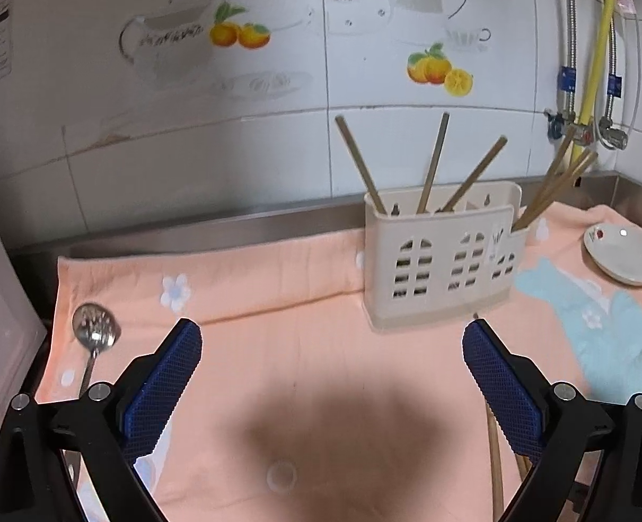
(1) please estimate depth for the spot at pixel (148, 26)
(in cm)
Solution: Around 24.7cm.
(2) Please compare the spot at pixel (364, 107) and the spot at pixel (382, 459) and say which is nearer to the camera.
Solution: The spot at pixel (382, 459) is closer.
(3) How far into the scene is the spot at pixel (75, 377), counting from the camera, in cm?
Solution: 28.8cm or so.
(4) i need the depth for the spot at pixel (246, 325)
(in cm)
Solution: Around 37.6cm.
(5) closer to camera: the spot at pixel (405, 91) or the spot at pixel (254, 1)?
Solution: The nearer one is the spot at pixel (254, 1).
